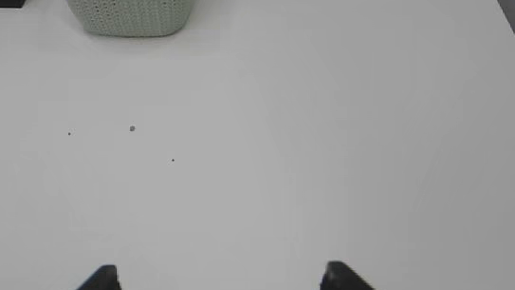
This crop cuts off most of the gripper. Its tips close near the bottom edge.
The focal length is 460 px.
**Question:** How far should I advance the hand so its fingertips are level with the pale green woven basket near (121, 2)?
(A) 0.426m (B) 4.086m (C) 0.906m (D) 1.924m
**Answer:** A

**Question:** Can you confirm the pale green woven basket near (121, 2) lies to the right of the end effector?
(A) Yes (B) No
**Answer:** B

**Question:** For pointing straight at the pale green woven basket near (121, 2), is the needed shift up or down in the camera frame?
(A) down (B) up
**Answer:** B

